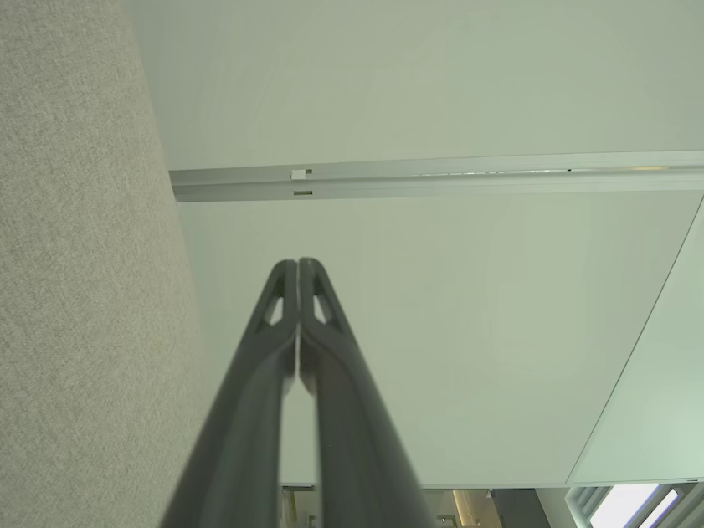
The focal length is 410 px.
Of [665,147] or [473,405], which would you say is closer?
[665,147]

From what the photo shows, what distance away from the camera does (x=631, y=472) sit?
1.334 meters

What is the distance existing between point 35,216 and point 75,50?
0.365 ft

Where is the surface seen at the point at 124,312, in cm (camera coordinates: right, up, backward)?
(-16.2, -3.5, -27.4)

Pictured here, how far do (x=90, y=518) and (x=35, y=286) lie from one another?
0.495ft

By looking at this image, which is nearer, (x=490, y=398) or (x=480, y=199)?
(x=480, y=199)

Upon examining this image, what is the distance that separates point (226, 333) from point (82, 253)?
740mm

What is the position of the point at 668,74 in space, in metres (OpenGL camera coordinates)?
(0.503, 0.304, -0.699)

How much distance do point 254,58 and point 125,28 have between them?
34.7 centimetres

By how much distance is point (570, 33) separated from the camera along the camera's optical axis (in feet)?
2.133

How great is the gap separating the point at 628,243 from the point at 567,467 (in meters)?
0.762

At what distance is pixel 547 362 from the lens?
3.478 feet

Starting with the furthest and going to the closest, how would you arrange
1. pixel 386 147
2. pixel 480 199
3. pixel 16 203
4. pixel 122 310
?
pixel 480 199 → pixel 386 147 → pixel 122 310 → pixel 16 203

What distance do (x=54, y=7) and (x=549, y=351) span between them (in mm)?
1108

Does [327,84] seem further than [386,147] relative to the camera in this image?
No

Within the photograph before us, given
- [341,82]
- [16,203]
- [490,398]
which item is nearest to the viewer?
[16,203]

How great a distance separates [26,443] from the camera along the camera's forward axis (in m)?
0.175

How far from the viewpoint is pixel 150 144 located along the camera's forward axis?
338mm

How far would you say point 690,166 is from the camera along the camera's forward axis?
798 millimetres

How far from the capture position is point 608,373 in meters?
1.096

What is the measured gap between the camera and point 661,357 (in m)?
1.080

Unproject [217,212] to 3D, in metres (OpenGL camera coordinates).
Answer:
(-0.260, 0.104, -0.768)

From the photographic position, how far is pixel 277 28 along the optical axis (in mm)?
597
